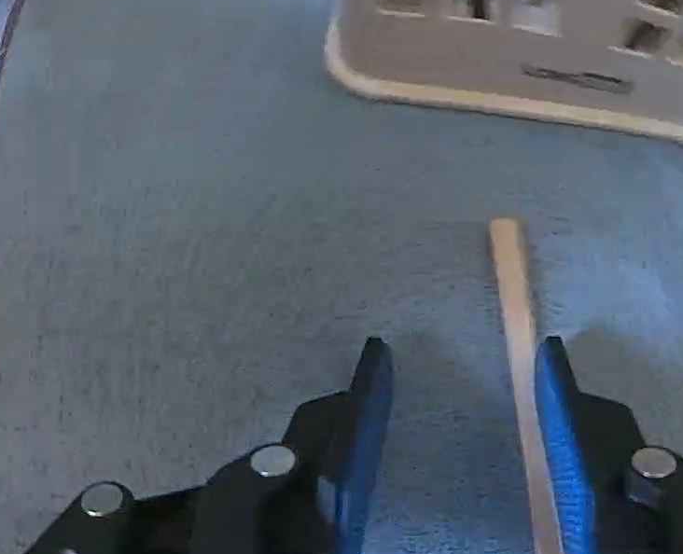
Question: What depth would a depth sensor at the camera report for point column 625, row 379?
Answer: 4.8 in

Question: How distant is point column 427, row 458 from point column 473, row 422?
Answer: 0.5 in

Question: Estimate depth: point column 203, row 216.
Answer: 5.2 in

